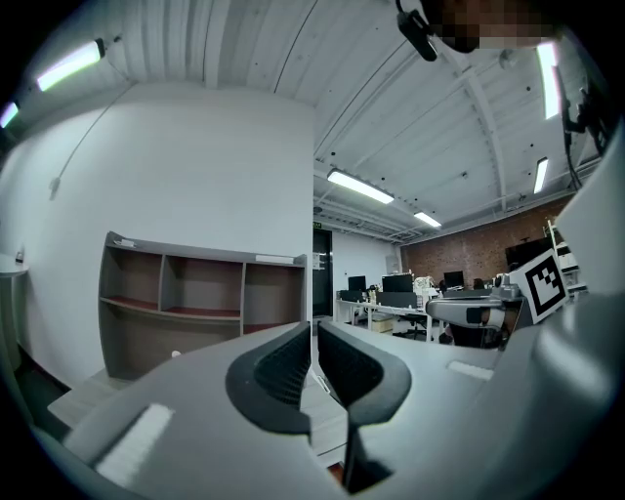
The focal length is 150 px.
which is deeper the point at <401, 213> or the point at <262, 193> the point at <401, 213>
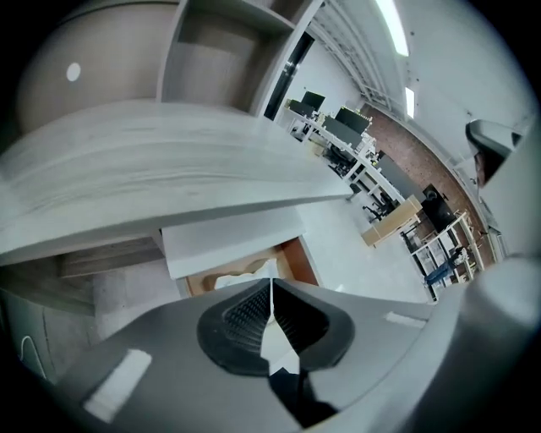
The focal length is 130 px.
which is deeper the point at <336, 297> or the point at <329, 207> the point at <329, 207>
